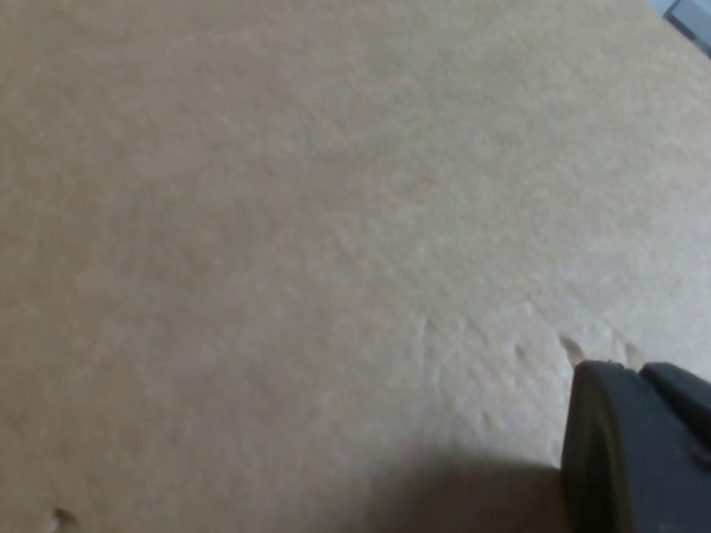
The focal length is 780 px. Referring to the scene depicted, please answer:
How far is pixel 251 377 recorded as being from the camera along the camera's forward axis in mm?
121

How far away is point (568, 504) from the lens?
0.382 feet

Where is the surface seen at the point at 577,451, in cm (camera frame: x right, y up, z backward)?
(3.1, -2.6, -11.2)

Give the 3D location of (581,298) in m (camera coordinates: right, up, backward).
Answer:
(0.045, -0.006, -0.158)

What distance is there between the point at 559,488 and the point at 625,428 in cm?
2.8

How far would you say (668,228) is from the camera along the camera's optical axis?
184 mm

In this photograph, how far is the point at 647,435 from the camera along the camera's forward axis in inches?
3.74

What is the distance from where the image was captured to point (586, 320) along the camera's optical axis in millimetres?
155

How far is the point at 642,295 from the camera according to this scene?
0.541 ft

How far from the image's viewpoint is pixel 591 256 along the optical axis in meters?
0.168

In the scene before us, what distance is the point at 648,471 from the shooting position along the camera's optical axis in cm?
8.7

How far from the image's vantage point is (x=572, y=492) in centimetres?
11.5

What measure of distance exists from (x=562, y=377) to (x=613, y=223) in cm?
5.1

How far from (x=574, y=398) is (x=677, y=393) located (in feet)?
0.049

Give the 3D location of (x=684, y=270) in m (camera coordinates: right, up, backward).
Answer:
(0.073, -0.001, -0.175)
